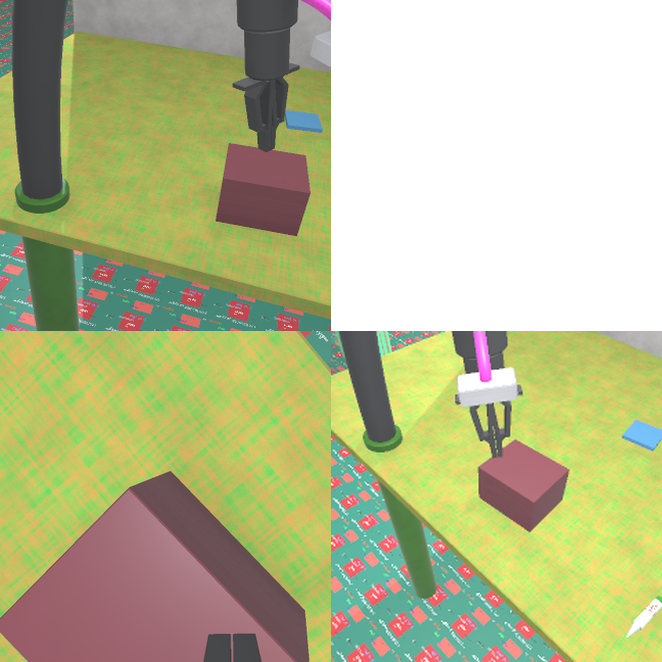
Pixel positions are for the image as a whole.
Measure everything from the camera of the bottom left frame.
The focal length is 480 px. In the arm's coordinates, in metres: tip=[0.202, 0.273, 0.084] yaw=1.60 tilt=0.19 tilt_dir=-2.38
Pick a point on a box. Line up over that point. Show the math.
Box: pixel (153, 589)
Spot straight below the gripper: (258, 546)
Gap right in the picture ≈ -0.049 m
Gap up in the picture ≈ -0.001 m
Picture right, in the arm's axes = (cos(yaw), sin(yaw)) = (cos(1.60), sin(1.60)) = (-0.029, 1.000)
Picture up, in the arm's axes = (-sin(yaw), cos(yaw)) = (-1.000, -0.029)
Move = gap right * picture right + gap up * picture up = -0.049 * (-0.029, 1.000) + (-0.001) * (-1.000, -0.029) = (0.002, -0.049) m
Goal = tip + move = (0.202, 0.273) + (0.002, -0.049) = (0.204, 0.224) m
Distance to move = sqrt(0.002^2 + (-0.049)^2) = 0.049 m
Already lined up (within 0.02 m)? 0.049 >= 0.02, so no
